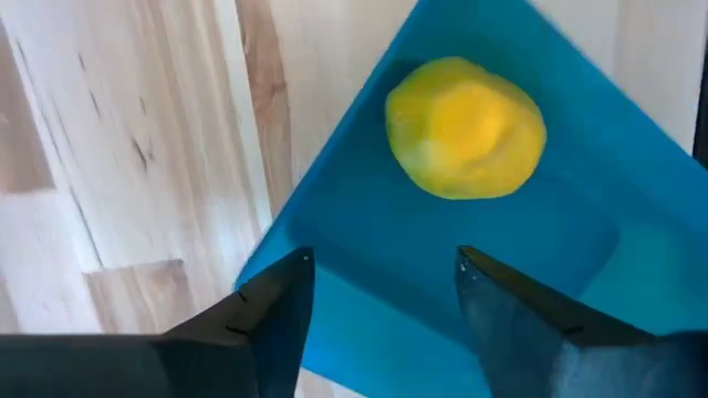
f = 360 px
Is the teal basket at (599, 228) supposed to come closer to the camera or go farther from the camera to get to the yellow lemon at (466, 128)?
closer
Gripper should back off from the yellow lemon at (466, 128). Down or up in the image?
down
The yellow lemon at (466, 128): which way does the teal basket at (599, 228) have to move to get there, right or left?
left
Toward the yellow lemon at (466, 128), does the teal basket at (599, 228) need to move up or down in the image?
up
